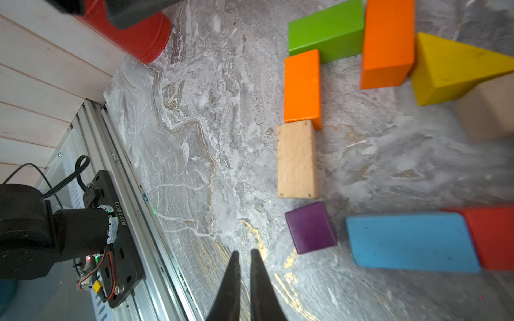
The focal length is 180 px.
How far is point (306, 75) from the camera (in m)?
0.150
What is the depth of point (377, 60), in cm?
12.8
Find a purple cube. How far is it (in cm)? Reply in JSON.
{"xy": [310, 227], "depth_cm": 12.9}
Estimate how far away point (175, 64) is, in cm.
28.3
